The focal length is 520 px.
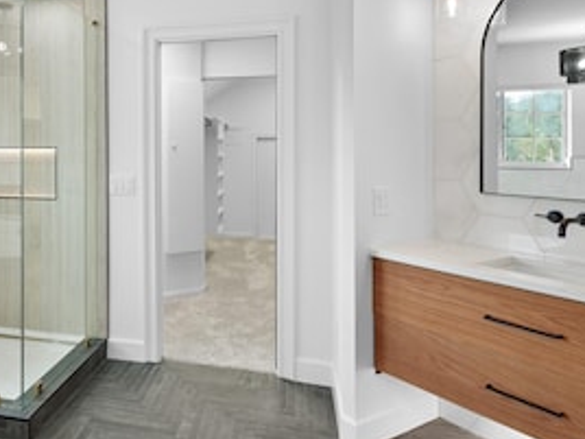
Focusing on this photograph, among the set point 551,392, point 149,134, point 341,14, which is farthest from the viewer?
point 149,134

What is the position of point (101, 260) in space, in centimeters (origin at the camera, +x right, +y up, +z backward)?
(-127, -27, -325)

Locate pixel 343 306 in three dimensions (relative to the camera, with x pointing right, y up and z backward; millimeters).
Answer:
(181, -395, -2715)

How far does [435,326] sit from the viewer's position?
2.47 meters

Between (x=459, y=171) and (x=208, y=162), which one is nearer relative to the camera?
(x=459, y=171)

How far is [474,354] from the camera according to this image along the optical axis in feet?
7.82

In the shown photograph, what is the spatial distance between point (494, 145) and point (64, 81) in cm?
230

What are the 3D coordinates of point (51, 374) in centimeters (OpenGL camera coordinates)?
(-132, -84, -267)

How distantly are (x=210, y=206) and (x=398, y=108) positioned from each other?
5181 millimetres

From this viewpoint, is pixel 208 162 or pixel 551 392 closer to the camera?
pixel 551 392

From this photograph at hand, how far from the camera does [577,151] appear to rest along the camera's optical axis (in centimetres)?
259

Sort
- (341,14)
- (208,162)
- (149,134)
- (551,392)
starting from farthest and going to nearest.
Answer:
1. (208,162)
2. (149,134)
3. (341,14)
4. (551,392)

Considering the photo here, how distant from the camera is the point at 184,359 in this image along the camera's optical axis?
3.50 m

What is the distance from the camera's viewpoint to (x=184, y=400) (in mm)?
2925

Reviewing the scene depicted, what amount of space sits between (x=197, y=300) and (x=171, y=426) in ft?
7.14

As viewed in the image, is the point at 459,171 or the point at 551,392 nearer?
the point at 551,392

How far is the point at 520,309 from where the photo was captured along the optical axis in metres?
2.24

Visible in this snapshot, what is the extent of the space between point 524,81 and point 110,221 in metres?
2.35

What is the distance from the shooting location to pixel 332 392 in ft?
10.6

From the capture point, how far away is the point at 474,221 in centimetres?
285

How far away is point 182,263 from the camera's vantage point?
4827 millimetres

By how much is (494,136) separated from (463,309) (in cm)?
85

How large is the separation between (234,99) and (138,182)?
4588mm
